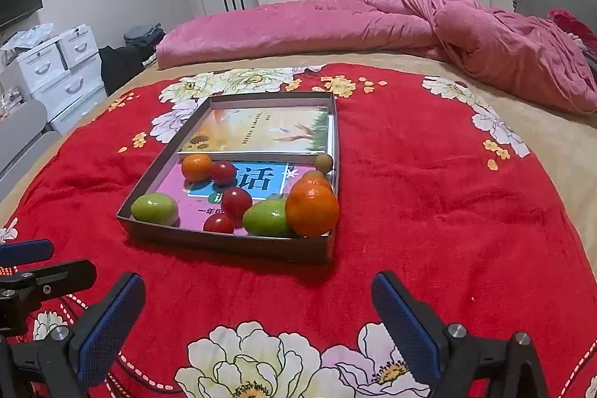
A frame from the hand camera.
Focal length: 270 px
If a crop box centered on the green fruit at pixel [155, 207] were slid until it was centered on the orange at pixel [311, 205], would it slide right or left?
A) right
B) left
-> A) right
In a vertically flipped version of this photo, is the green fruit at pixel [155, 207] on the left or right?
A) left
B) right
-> A) left
